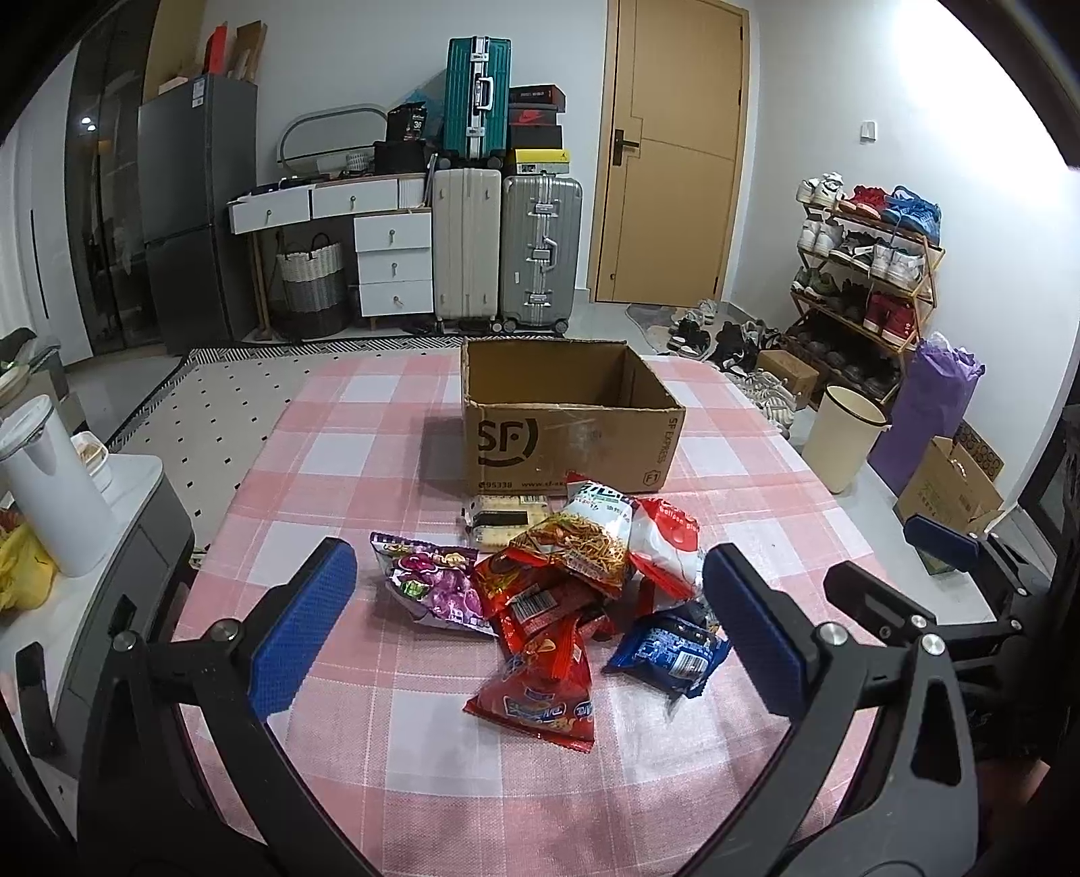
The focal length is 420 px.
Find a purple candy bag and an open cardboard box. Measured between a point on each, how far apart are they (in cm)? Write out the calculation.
Purple candy bag: at (439, 583), depth: about 27.8 cm
Open cardboard box: at (567, 432), depth: about 36.8 cm
Gap across the image: about 14.4 cm
Depth gap = 36.8 - 27.8 = 9.0 cm
Total distance = sqrt(gap across the image^2 + depth gap^2) = sqrt(14.4^2 + 9.0^2) = 17.0 cm
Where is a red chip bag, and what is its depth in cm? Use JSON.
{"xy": [540, 695], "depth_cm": 19.0}
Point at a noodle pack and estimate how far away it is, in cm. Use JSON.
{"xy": [580, 540], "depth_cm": 26.8}
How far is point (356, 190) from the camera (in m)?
1.484
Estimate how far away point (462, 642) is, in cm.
27.3
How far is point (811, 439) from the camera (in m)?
1.134
